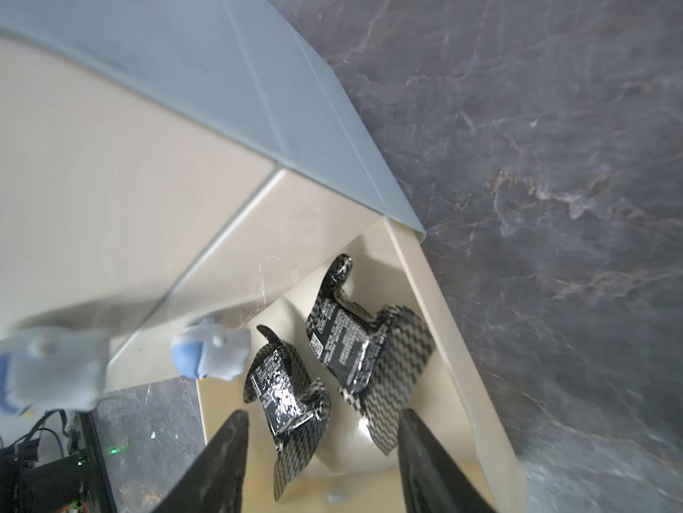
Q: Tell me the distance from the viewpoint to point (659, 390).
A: Around 10.8 cm.
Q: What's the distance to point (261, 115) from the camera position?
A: That's 7.0 cm.
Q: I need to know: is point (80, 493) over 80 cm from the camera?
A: No
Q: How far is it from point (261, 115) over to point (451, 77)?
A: Roughly 13.4 cm in a straight line.
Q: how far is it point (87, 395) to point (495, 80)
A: About 20.6 cm, straight-line.
